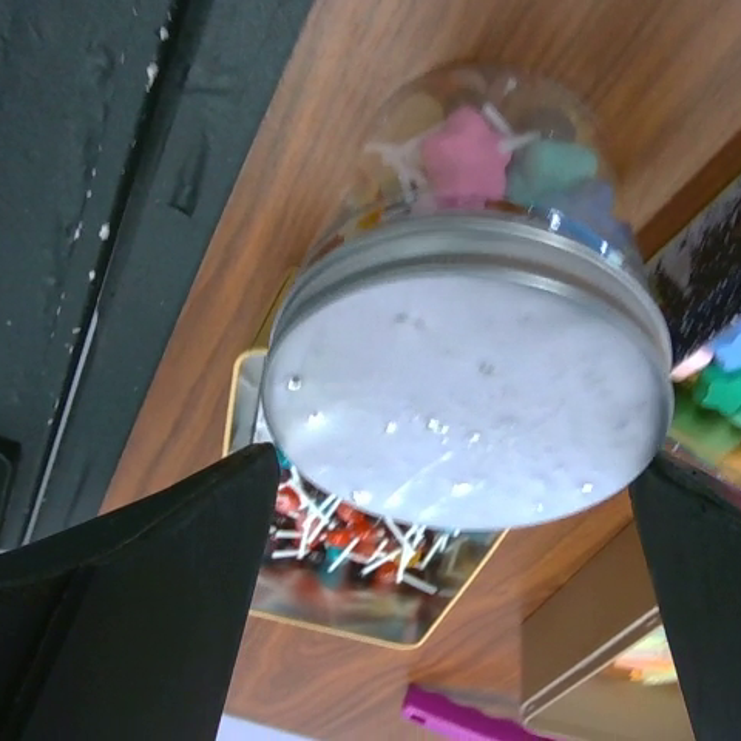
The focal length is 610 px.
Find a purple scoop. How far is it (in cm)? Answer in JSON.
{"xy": [434, 710], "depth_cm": 47.8}
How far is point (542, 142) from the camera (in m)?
0.138
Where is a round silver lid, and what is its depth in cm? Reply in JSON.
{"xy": [465, 394], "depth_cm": 11.7}
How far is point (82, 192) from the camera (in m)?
0.211
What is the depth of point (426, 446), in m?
0.128
